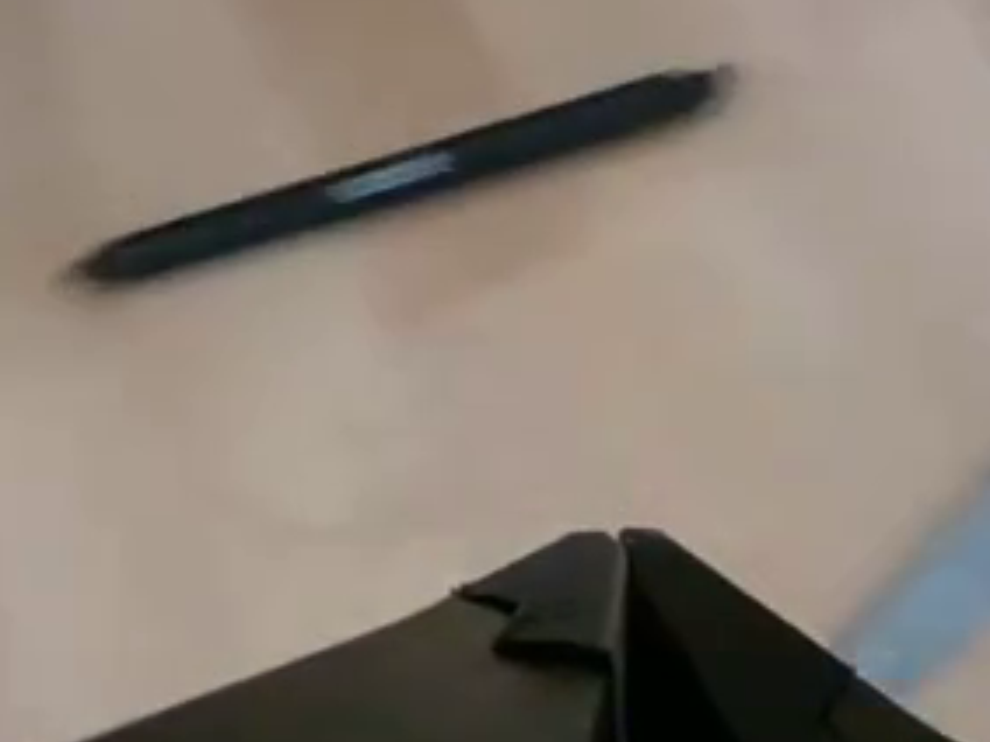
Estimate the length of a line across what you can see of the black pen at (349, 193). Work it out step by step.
True size ≈ 14.6 cm
Edges: (80, 275), (729, 78)
Size in pixels = √((729 - 80)² + (275 - 78)²) = 678 px
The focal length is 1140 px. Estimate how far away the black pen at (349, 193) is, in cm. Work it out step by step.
Depth = focal length · true size / size in pixels = 1140 · 14.6 / 678 = 24.5 cm
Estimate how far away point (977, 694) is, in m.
0.199
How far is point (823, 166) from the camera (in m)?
0.235
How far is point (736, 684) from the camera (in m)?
0.073
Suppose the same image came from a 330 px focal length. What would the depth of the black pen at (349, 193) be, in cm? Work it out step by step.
Depth = focal length · true size / size in pixels = 330 · 14.6 / 678 = 7.1 cm
